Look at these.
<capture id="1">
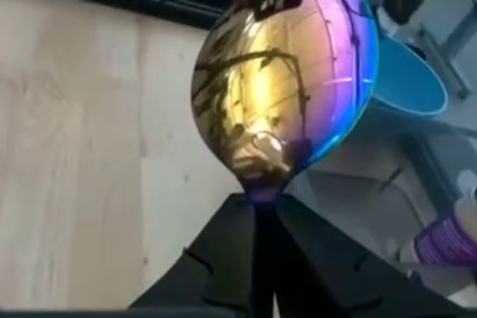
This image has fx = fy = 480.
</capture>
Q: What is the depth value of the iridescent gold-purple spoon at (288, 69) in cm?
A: 10.3 centimeters
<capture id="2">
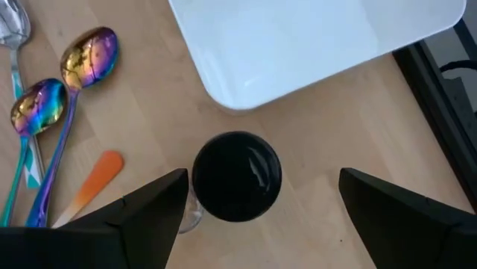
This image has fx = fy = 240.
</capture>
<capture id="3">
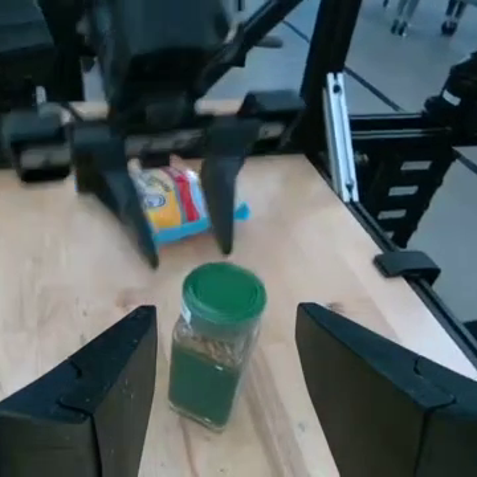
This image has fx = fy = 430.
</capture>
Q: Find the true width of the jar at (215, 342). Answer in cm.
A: 4.2 centimeters
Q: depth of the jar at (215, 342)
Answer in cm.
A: 22.3 centimeters
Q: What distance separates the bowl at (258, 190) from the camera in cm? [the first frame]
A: 9.9 centimeters
